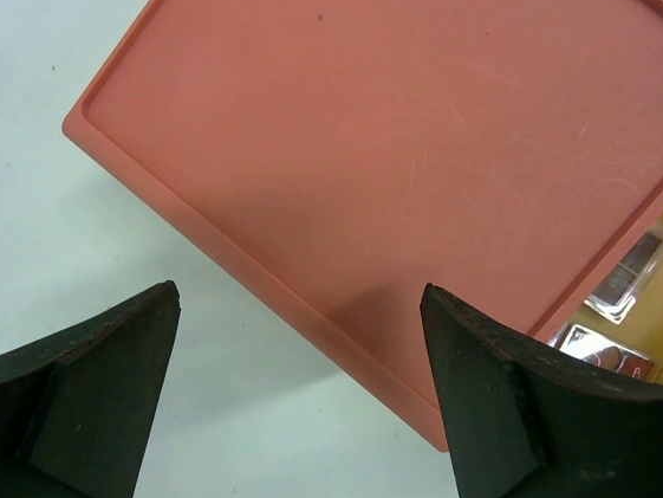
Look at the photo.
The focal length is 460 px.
> Depth check: which is nearer the camera, the spot at pixel (284, 427) or the spot at pixel (580, 37)?
The spot at pixel (580, 37)
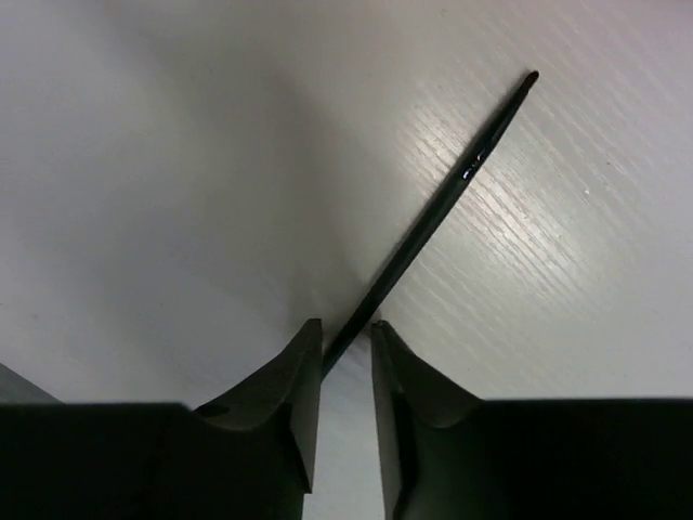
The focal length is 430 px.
> Depth check: which is nearer the camera, the spot at pixel (180, 106) or the spot at pixel (60, 363)?
The spot at pixel (180, 106)
